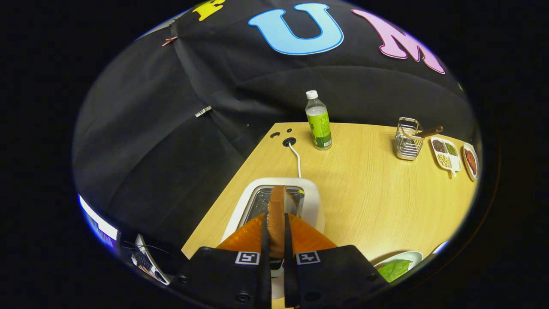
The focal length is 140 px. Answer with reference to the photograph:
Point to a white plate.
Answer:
[407, 256]

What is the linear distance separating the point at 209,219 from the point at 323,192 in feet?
1.195

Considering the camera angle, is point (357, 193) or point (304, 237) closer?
point (304, 237)

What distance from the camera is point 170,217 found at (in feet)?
1.855

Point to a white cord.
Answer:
[298,159]

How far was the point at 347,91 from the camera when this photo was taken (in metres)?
0.430

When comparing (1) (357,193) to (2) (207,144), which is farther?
(2) (207,144)

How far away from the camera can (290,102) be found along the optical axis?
23.57 inches

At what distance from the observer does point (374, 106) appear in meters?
0.416

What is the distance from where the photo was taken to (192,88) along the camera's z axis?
65.1 cm

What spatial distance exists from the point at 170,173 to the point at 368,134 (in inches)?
37.26

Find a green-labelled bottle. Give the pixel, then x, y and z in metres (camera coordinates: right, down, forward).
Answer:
[319,122], at (0.118, -0.123, 0.377)

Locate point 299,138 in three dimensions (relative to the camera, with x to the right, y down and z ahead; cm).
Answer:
(8.1, -9.5, 54.1)

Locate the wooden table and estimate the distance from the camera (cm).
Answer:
(377,193), 26.6 cm

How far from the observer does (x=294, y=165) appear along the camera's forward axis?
0.440 m

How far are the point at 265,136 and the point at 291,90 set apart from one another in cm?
27.2

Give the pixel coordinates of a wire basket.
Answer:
[408, 139]

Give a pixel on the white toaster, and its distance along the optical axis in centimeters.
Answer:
(315,201), 16.1 centimeters

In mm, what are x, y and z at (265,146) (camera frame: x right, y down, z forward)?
(-55, -66, 585)

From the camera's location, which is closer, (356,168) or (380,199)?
(380,199)

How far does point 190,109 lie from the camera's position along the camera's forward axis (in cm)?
67.4

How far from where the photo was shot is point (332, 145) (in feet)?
1.458

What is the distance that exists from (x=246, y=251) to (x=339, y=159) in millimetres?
383
